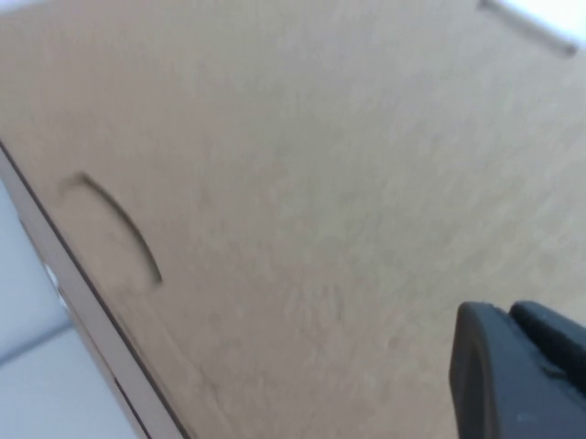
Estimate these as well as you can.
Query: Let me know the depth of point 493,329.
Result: That's 10.2 cm.
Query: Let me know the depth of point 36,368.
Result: That's 51.1 cm.
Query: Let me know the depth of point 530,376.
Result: That's 8.7 cm.
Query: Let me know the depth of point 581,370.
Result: That's 8.8 cm.
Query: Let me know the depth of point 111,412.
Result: That's 48.3 cm.
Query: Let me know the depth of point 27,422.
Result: That's 47.9 cm.
